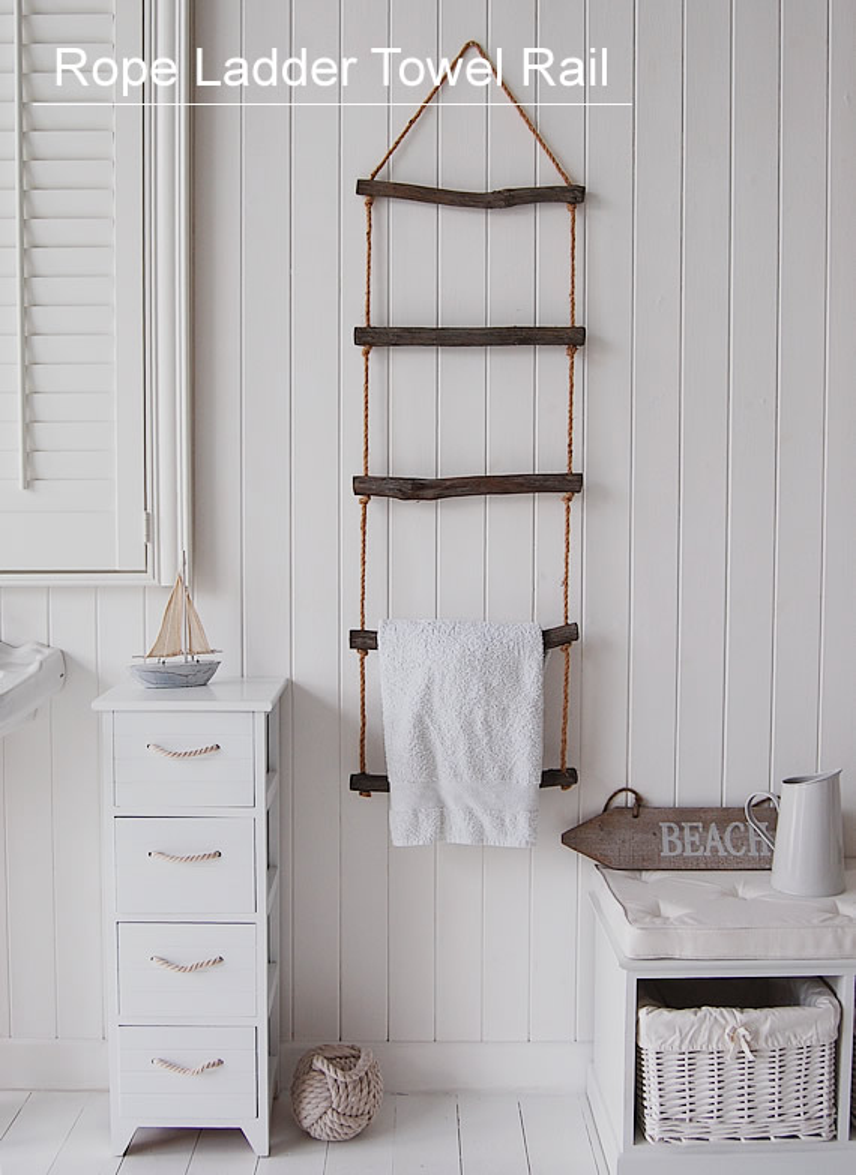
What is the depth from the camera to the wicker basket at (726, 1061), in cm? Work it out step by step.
Edges: (636, 1061), (836, 1061)
True size across the line of sight ~ 33.9 cm
Apparent size = 836 - 636 = 200 px
Focal length ~ 1130 px
Depth = focal length * true size / apparent size = 1130 * 33.9 / 200 = 191.5 cm
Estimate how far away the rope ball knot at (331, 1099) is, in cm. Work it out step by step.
Edges: (337, 1044), (337, 1143)
True size across the line of sight ~ 18.2 cm
Apparent size = 1143 - 1044 = 99 px
Depth = focal length * true size / apparent size = 1130 * 18.2 / 99 = 207.7 cm
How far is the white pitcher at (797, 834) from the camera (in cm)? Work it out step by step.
Edges: (797, 776), (797, 897)
True size across the line of sight ~ 21.4 cm
Apparent size = 897 - 776 = 121 px
Depth = focal length * true size / apparent size = 1130 * 21.4 / 121 = 199.9 cm
